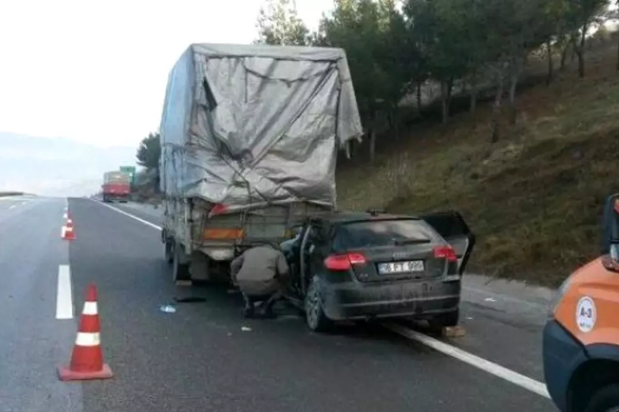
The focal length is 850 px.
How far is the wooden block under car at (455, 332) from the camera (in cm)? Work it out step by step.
Edges: (442, 333), (465, 330)
Real size ≈ 25.7 cm
Size in the image = sqrt((465 - 442)^2 + (333 - 330)^2) = 23 px
Depth = focal length * real size / size in the image = 850 * 25.7 / 23 = 949.8 cm
